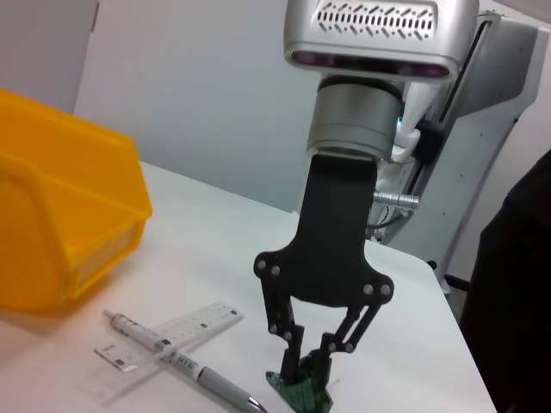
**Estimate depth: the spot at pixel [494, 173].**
about 251.1 centimetres

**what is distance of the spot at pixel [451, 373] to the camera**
about 51.5 centimetres

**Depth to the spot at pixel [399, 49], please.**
about 23.4 centimetres

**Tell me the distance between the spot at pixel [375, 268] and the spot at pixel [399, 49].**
about 50.3 centimetres

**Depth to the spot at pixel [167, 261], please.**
about 54.1 centimetres

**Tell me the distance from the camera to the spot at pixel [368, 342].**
about 51.9 centimetres

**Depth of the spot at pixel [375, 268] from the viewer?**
about 70.6 centimetres

